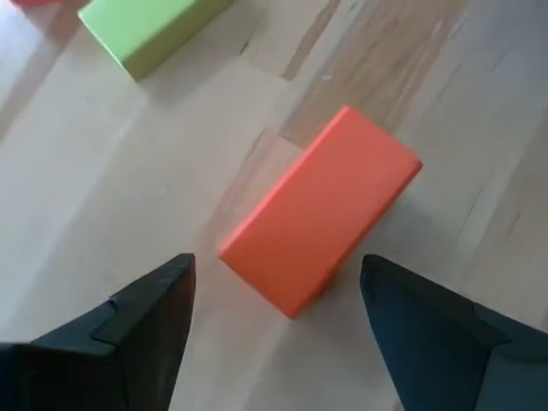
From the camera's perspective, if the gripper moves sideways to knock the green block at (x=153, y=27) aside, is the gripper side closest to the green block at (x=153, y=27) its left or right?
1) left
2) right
1

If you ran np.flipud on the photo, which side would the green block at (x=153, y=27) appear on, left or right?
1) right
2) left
2

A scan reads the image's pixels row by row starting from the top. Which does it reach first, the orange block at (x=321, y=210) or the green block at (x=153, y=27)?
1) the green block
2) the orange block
1

